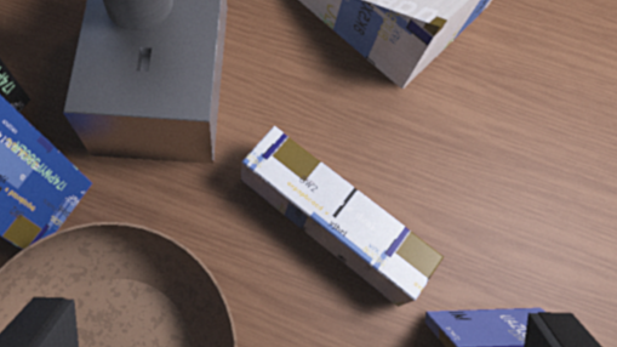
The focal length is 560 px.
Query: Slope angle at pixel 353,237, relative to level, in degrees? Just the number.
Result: 0
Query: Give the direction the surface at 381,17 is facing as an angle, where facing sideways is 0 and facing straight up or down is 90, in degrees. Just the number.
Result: 0
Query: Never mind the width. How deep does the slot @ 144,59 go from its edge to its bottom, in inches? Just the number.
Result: 0.4
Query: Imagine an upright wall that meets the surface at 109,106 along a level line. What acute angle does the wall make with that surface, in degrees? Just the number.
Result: 90
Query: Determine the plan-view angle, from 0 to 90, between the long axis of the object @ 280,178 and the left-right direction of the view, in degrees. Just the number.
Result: 38
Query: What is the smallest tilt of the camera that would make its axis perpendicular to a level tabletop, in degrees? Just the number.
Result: 20
